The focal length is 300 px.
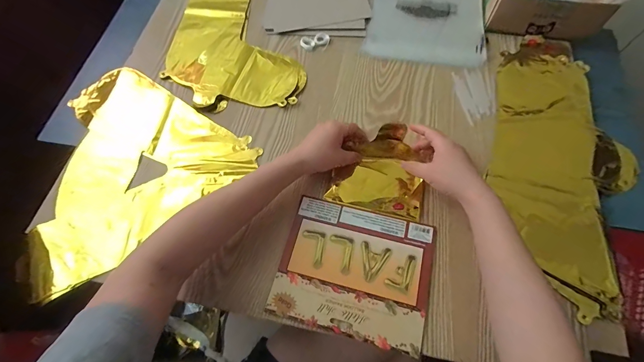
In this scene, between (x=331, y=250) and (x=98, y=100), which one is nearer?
(x=331, y=250)

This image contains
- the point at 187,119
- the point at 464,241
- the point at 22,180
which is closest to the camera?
the point at 464,241

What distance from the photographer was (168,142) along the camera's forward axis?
483 mm

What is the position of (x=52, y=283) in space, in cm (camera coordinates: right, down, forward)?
(-36.6, 13.9, 40.6)

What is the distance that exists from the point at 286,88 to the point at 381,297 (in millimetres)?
361

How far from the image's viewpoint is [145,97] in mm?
517

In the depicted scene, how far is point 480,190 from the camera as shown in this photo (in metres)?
0.350

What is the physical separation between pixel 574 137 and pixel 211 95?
58.2cm

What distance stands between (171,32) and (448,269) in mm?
645

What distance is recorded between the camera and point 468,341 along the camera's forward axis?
0.356m

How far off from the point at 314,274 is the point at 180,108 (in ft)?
1.170

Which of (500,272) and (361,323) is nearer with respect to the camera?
(500,272)

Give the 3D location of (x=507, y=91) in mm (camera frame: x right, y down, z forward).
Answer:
(312, -150, 503)

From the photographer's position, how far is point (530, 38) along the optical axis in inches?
21.27

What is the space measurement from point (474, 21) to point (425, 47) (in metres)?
0.111

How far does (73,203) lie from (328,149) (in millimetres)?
398

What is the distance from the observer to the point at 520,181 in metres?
0.436

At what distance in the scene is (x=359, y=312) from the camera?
37.0 cm

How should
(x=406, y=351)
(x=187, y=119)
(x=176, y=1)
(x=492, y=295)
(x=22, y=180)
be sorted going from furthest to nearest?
(x=22, y=180) > (x=176, y=1) > (x=187, y=119) > (x=406, y=351) > (x=492, y=295)

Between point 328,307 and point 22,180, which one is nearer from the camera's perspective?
point 328,307

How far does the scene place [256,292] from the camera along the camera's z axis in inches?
15.28

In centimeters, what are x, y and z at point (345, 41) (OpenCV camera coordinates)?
(4.5, -26.0, 55.6)

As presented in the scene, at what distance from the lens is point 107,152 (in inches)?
19.07
